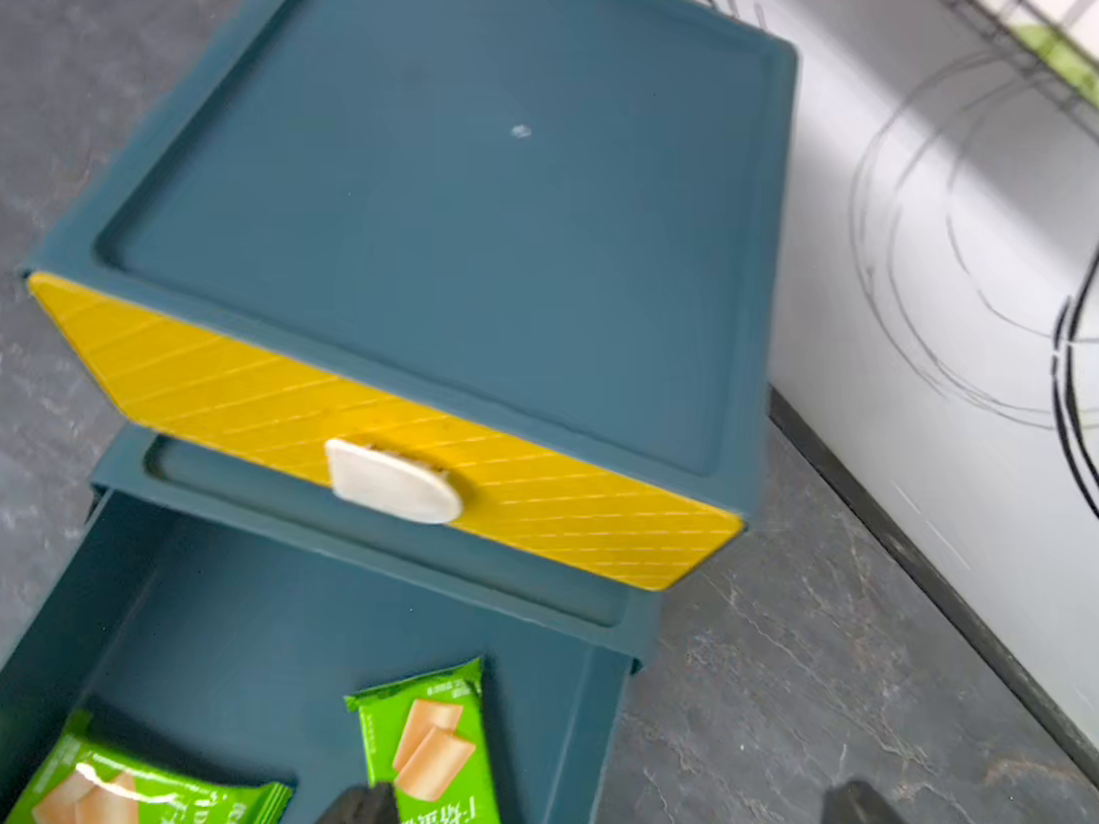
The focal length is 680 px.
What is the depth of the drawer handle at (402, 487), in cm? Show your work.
Actual size ≈ 3.8 cm
Endpoints: (329, 465), (462, 506)
Apparent size = sqrt((462 - 329)^2 + (506 - 465)^2) = 139 px
Distance from the camera = focal length * actual size / apparent size = 680 * 3.8 / 139 = 18.6 cm
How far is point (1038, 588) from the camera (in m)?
0.444
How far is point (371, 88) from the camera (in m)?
0.211
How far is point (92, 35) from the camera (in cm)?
47.7
